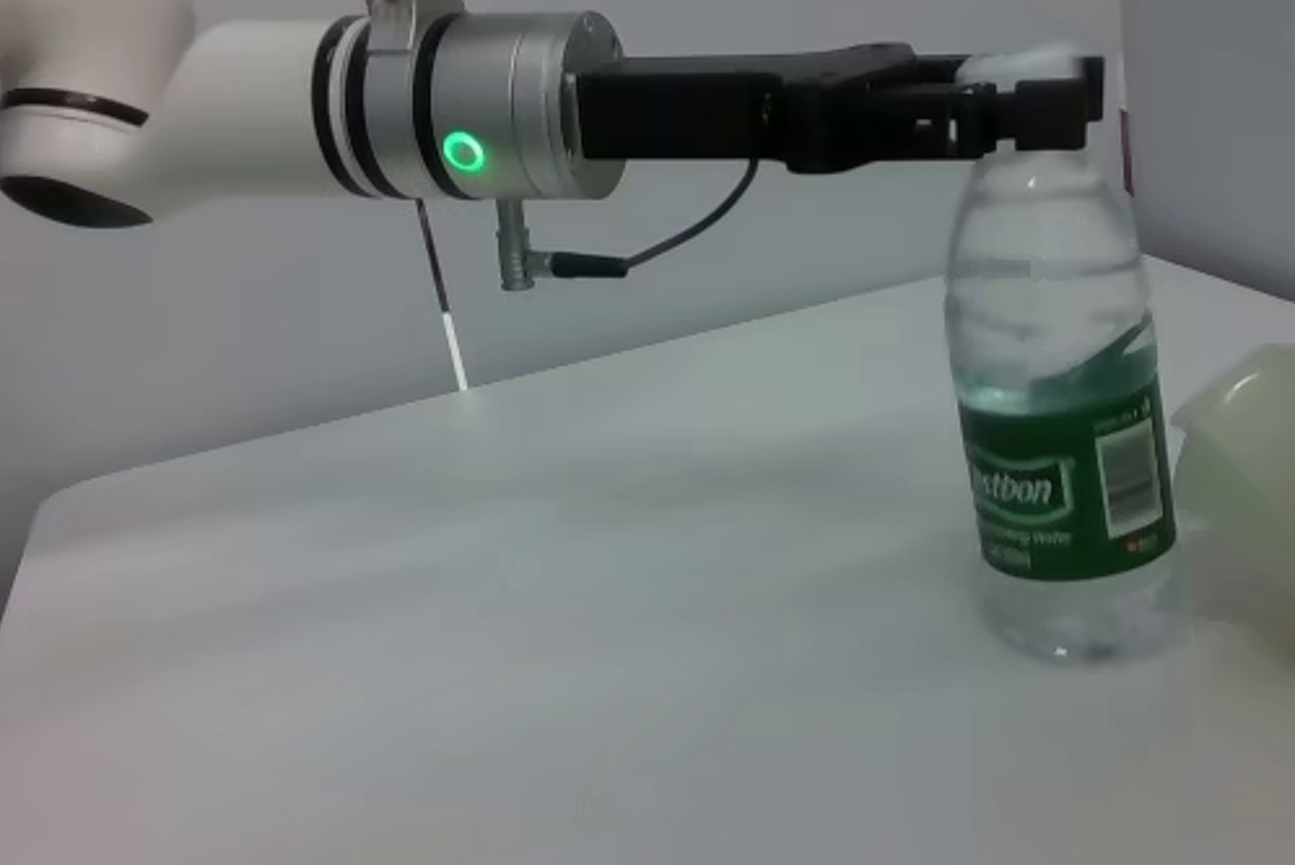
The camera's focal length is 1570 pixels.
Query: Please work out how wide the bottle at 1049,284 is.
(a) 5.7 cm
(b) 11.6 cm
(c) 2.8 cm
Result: (a)
